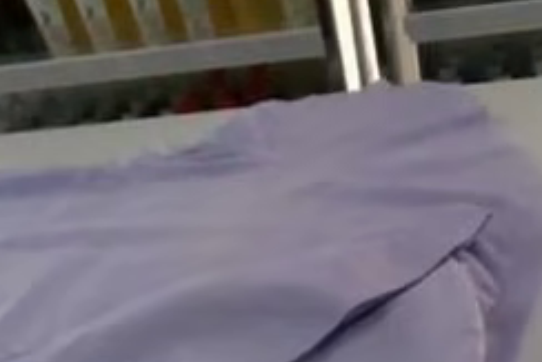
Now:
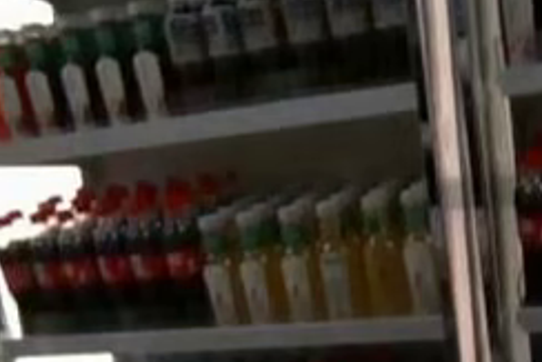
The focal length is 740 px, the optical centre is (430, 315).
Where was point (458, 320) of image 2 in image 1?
[339, 34]
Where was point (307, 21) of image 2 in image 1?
out of view
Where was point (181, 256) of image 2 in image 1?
out of view
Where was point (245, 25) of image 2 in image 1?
out of view
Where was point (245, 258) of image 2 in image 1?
out of view
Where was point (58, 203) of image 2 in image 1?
out of view
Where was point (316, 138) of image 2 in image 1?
out of view
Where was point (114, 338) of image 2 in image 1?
out of view
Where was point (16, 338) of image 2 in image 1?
out of view
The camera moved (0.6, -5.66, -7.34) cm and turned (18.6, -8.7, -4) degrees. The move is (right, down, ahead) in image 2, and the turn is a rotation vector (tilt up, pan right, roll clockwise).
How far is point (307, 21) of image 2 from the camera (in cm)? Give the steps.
Match in image 1: out of view, so can't triangulate
Estimated depth ≈ 114.9 cm
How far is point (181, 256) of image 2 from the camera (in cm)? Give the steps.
Match in image 1: out of view, so can't triangulate
Estimated depth ≈ 126.5 cm
